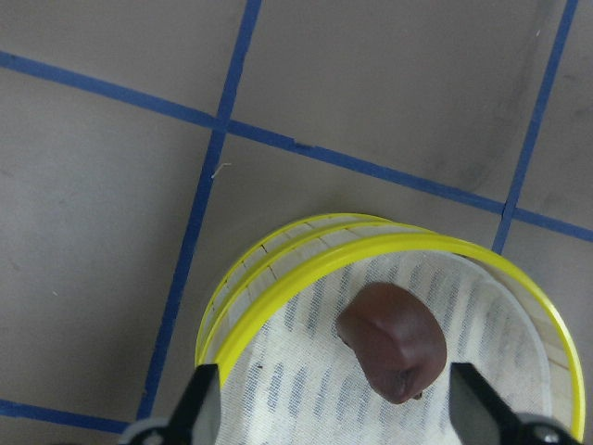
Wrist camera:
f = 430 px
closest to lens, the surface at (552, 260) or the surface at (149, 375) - the surface at (149, 375)
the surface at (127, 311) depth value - 31.5cm
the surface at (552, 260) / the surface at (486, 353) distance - 15.0cm
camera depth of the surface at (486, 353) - 27.3cm
